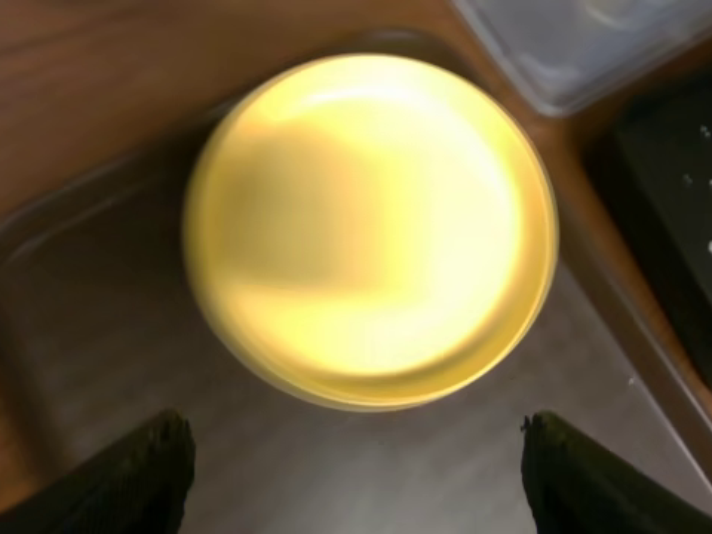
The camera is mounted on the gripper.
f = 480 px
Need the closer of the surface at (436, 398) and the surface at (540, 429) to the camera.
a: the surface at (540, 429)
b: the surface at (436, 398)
a
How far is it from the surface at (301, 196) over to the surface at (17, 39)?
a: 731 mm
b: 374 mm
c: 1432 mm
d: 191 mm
d
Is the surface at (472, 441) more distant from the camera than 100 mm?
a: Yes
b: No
a
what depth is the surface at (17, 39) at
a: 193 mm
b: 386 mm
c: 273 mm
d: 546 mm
c
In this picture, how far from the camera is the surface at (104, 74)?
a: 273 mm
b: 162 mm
a
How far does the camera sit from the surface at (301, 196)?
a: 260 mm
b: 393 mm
a
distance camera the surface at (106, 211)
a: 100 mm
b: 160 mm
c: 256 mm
c
